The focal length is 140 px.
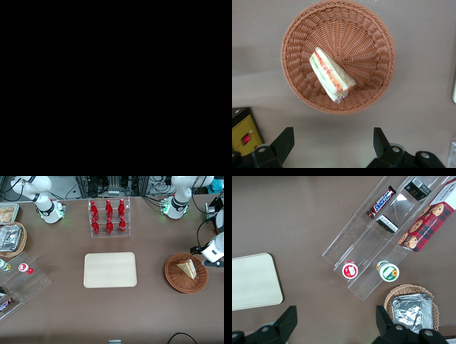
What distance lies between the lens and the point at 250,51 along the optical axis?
1.306ft

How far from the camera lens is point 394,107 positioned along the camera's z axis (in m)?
0.45

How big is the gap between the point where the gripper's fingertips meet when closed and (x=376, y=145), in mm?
55

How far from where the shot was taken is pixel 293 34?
33.2cm

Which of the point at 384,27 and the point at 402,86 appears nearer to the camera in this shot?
the point at 384,27

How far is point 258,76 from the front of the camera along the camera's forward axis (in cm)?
42.5

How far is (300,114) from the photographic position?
470mm

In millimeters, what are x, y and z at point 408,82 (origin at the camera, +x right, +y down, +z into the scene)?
(194, -11, 414)

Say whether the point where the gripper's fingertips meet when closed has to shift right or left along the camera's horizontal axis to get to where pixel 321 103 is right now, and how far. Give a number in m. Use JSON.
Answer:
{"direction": "left", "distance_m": 0.058}

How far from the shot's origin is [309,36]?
1.211 feet

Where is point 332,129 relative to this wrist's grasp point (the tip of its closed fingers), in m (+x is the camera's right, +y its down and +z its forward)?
(-0.031, 0.104, 0.324)

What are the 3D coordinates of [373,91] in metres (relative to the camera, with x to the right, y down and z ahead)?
(0.081, 0.017, 0.385)

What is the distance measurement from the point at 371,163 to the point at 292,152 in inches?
21.62

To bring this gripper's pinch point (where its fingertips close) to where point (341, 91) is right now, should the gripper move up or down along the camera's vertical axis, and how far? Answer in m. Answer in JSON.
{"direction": "up", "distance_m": 0.039}

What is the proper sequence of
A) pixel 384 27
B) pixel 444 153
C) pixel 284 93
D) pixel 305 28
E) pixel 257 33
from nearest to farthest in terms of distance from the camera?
pixel 384 27, pixel 305 28, pixel 257 33, pixel 284 93, pixel 444 153

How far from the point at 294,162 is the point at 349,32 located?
21.43 inches

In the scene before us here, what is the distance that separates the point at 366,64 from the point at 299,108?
265mm

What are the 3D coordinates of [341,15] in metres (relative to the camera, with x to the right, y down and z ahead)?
(-0.009, -0.173, 0.333)

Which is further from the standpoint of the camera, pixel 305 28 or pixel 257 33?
pixel 257 33

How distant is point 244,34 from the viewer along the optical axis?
38.2cm

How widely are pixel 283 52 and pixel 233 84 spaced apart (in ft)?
0.79

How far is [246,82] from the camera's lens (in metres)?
0.43

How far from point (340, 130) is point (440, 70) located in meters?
0.37

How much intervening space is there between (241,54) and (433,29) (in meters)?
0.55

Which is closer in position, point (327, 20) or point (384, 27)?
point (384, 27)

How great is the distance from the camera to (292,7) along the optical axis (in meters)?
0.35

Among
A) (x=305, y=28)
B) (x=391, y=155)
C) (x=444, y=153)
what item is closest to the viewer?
(x=391, y=155)
